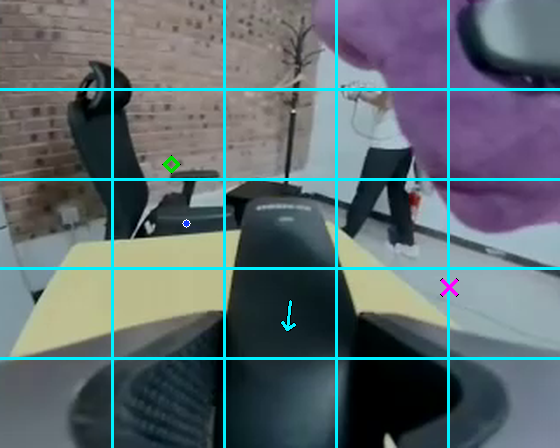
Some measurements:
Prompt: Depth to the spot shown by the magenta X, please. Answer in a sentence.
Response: Seen from the camera, the spot shown by the magenta X lies at a depth of 174.6 cm.

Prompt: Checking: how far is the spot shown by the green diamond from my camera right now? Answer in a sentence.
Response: The camera's distance to the spot shown by the green diamond comes out to 153.9 cm.

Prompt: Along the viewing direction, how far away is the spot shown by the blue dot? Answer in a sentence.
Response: The camera sees the spot shown by the blue dot at a depth of 77.3 cm.

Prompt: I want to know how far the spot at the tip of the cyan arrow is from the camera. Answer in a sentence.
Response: In camera coordinates, the spot at the tip of the cyan arrow has a depth of 9.9 cm.

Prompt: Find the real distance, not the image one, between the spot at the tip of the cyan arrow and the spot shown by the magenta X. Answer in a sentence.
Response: The distance separating the spot at the tip of the cyan arrow and the spot shown by the magenta X is roughly 211.3 cm.

